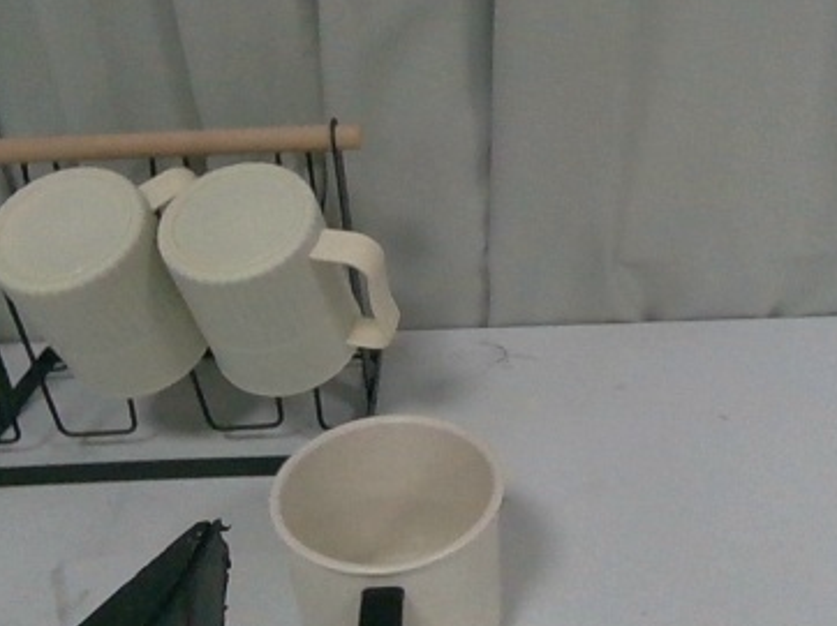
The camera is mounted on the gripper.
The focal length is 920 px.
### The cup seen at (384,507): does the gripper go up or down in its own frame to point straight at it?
down

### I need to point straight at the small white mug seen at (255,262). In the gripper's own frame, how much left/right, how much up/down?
0.114 m left and 0.113 m down

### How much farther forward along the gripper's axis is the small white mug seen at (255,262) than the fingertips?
around 0.291 m

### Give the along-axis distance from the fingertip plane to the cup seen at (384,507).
around 0.257 m

